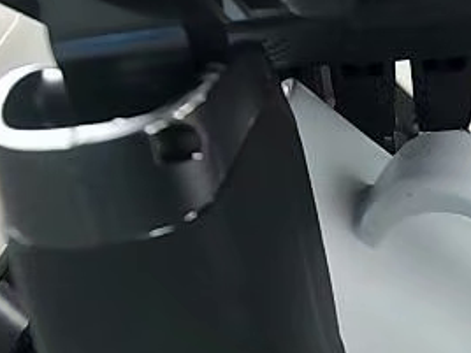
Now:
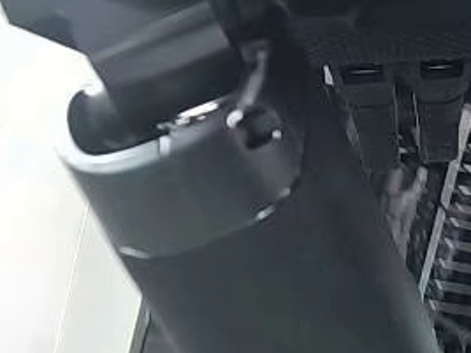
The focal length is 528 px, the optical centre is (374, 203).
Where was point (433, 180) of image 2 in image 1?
hidden
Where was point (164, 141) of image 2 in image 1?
moved
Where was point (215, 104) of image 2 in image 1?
moved
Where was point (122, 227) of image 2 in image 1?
on the gripper
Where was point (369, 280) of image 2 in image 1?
on the gripper
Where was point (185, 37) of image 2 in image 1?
moved
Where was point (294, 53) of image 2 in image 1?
on the gripper
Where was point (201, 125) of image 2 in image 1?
moved
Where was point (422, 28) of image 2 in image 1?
on the gripper
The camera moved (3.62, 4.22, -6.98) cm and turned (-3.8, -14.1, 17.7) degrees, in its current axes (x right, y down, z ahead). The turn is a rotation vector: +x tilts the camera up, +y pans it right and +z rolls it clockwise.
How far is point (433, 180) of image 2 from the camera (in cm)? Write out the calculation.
Same point in image 1: hidden, so can't triangulate
Estimated depth: about 39.7 cm
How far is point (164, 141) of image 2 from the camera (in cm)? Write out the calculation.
Same point in image 1: it moved, so can't triangulate
Estimated depth: about 5.4 cm
